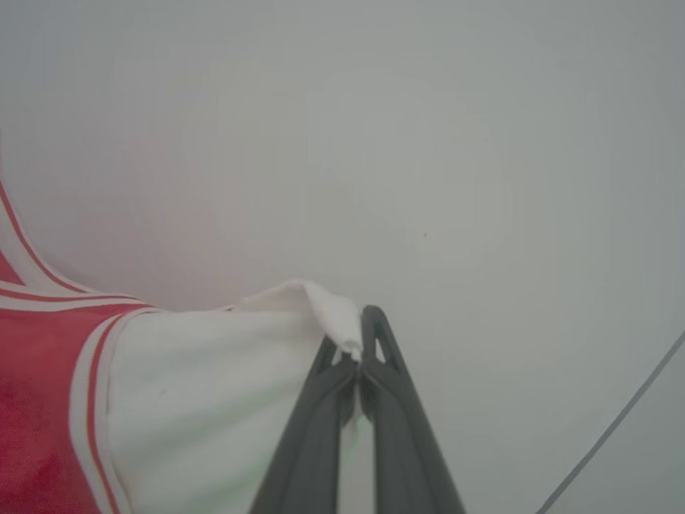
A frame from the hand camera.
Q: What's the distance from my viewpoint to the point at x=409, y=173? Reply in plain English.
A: It's 32.7cm away.
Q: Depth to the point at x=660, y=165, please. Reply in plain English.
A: It's roughly 30.8cm from the lens.
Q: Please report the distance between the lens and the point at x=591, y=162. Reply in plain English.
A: Approximately 31.4cm.
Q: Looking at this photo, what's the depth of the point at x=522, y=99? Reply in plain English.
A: The camera is 31.8cm from the point at x=522, y=99.
